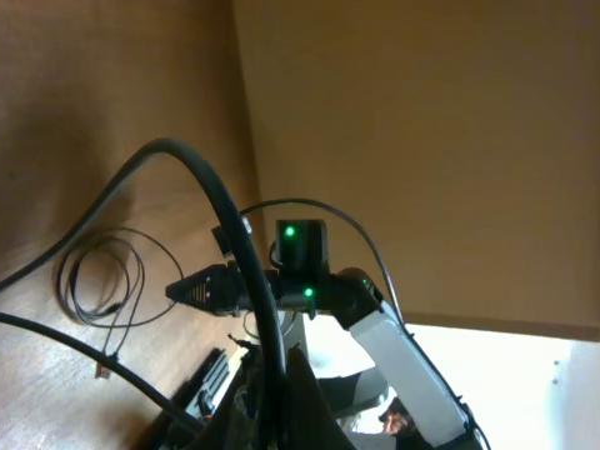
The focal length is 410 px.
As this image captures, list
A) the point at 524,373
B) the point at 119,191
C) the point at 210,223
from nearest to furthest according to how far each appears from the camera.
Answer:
the point at 119,191 < the point at 210,223 < the point at 524,373

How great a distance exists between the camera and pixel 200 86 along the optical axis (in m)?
0.779

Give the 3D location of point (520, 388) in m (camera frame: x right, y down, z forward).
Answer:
(1.361, 1.009, 2.542)

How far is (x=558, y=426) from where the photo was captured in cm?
248.4

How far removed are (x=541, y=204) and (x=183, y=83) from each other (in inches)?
30.70

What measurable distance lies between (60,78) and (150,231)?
24.9 cm

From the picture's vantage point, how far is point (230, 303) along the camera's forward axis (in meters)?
0.522

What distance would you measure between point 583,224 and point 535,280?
0.156 meters

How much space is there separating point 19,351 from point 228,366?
1.567 ft

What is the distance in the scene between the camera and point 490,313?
39.04 inches

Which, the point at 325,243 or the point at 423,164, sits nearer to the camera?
the point at 325,243

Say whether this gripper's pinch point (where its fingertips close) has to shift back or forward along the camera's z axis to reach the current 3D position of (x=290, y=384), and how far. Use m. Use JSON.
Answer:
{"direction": "back", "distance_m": 0.020}

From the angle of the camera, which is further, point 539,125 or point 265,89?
point 265,89

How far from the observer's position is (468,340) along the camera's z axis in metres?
2.387

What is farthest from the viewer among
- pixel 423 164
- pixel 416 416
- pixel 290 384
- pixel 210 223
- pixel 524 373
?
pixel 524 373

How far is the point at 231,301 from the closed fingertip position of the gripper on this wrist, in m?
0.441

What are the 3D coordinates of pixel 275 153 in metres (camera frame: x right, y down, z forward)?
(-0.063, -0.182, 1.028)

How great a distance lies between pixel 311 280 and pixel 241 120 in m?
0.553

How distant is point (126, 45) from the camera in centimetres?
57.8

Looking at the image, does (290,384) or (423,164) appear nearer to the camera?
(290,384)

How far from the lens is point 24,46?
1.377 ft

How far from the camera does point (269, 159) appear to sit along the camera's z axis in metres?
1.036

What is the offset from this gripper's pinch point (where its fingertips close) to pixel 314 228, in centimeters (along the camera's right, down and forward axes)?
(2.4, -3.0, 45.2)

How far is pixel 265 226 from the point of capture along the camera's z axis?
1.088 metres

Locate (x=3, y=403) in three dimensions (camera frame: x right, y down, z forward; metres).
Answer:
(-0.297, 0.178, 0.389)

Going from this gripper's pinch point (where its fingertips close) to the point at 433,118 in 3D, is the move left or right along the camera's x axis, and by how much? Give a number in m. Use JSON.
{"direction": "right", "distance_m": 0.298}

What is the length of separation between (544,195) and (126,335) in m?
0.861
